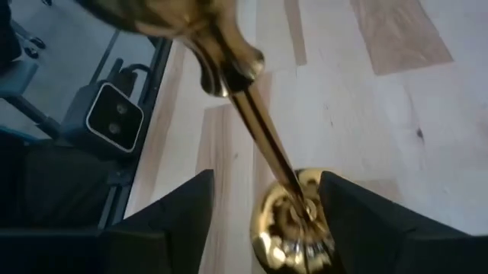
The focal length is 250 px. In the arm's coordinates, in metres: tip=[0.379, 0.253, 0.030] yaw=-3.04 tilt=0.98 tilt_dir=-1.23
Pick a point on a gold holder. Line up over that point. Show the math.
Gold holder: pixel (292, 240)
Going straight down, the gripper lands at: (268, 180)
Offset right in the image ≈ 0.002 m
Offset up in the image ≈ -0.019 m
Image right, in the arm's axes = (cos(yaw), sin(yaw)) = (cos(-3.04), sin(-3.04)) = (-0.995, -0.101)
Image up, in the arm's axes = (-sin(yaw), cos(yaw)) = (0.101, -0.995)
Move = offset right × image right + offset up × image up = 0.002 × (-0.995, -0.101) + (-0.019) × (0.101, -0.995) = (-0.004, 0.019) m
Goal = tip + move = (0.379, 0.253) + (-0.004, 0.019) = (0.375, 0.272) m
Length of the move = √((-0.004)² + 0.019²) = 0.019 m
Lined up to begin with (within 0.02 m)? 0.019 < 0.02, so yes
